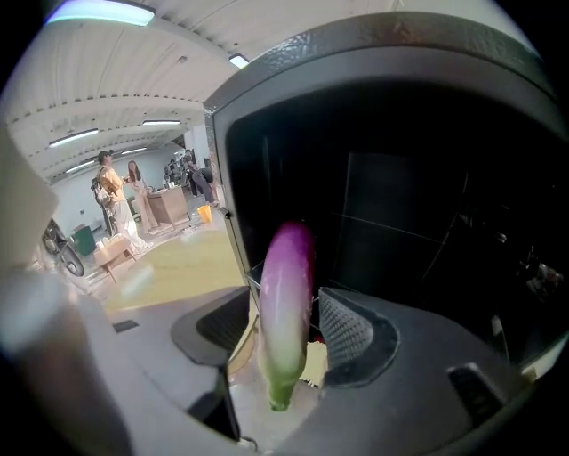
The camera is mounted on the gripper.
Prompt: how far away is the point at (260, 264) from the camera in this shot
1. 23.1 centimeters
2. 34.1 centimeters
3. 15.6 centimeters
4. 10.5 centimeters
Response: 3

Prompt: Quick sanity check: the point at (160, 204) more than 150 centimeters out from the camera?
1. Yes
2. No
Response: 1

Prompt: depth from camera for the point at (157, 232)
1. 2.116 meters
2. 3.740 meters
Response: 1

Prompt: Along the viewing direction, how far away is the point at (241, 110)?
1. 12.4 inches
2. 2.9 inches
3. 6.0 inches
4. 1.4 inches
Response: 2

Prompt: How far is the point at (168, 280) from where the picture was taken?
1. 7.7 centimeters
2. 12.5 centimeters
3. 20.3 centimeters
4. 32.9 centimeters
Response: 4

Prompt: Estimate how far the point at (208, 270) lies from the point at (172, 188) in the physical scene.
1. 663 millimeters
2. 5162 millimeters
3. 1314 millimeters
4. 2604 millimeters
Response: 4

